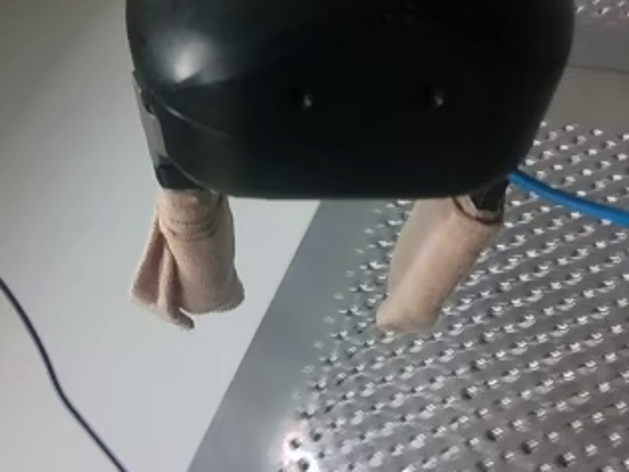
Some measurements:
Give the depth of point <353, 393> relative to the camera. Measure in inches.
15.7 inches

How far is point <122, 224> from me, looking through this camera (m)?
0.534 metres

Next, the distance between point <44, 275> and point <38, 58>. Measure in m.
0.341 metres

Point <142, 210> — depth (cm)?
53.9 centimetres

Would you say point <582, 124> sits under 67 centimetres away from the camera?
yes

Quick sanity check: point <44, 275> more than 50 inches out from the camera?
no

